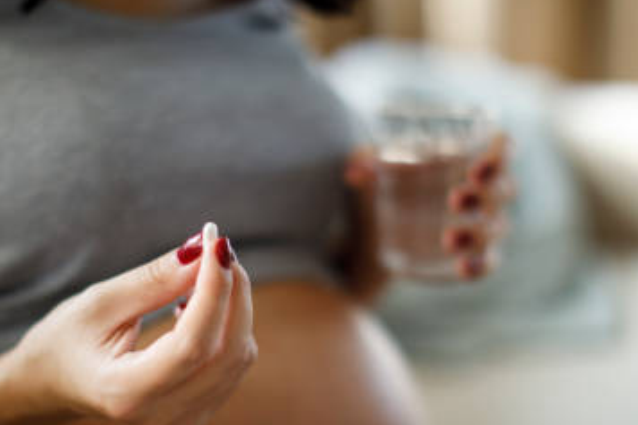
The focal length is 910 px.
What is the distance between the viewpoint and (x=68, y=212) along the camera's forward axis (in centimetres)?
67

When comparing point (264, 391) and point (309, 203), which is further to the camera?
point (309, 203)

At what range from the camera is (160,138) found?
0.72 metres

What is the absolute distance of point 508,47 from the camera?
2.65 metres

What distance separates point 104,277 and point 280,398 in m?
0.16

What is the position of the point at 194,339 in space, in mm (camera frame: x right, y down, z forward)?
(-64, 66, 466)

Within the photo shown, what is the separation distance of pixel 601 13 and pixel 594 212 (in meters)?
1.04

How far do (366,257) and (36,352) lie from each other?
0.50 meters

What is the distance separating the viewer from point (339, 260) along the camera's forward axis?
41.4 inches

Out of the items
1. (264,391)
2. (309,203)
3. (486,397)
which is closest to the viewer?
(264,391)

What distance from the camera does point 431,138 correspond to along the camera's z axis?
2.73 feet

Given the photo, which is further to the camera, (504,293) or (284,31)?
(504,293)

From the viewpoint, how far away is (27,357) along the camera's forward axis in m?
0.56

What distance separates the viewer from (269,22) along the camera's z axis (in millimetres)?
926

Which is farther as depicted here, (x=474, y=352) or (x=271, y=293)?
(x=474, y=352)

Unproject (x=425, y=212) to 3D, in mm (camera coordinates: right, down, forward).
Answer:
(94, 0, 814)

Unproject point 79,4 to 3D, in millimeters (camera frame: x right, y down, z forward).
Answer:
(-202, -175, 776)

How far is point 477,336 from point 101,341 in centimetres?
111

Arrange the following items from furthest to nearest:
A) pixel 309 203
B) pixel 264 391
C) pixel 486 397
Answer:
1. pixel 486 397
2. pixel 309 203
3. pixel 264 391

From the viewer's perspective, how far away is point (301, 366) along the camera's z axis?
72cm

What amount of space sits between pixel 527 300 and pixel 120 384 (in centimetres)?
123

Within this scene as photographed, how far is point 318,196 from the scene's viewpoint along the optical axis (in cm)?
85

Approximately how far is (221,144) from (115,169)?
10cm
